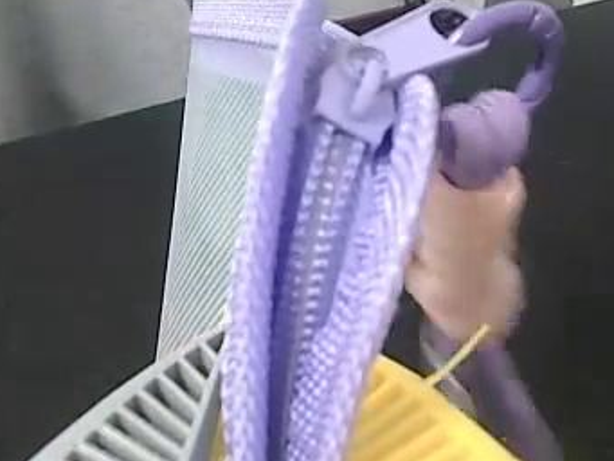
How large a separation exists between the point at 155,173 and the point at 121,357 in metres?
0.155

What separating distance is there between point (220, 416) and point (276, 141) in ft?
0.126

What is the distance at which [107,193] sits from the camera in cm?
50.7

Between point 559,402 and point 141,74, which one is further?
point 141,74

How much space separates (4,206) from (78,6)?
0.181 m

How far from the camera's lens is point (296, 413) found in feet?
0.333

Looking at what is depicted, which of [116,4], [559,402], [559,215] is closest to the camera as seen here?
[559,402]

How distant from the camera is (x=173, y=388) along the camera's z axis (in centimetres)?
11.3

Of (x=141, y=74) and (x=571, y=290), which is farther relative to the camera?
(x=141, y=74)

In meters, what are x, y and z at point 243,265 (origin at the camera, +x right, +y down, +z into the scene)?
(-0.008, 0.004, 0.101)

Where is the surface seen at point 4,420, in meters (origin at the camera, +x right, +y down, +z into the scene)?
(-0.133, 0.083, 0.373)

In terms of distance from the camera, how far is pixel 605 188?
1.492ft

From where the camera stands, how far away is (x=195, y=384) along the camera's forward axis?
116 millimetres

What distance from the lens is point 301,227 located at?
10.2cm

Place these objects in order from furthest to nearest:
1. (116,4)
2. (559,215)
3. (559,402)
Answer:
(116,4) > (559,215) > (559,402)

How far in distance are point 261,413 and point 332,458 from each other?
0.010 metres

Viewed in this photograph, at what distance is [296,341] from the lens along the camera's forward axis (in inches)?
4.02

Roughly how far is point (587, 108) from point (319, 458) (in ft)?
1.552

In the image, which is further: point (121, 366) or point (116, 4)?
point (116, 4)

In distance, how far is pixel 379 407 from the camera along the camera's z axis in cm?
10.9

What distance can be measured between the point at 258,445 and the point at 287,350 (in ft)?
0.039

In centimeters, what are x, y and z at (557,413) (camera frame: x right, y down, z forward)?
(10.4, 7.6, 34.0)

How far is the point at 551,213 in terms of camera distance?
0.442 m
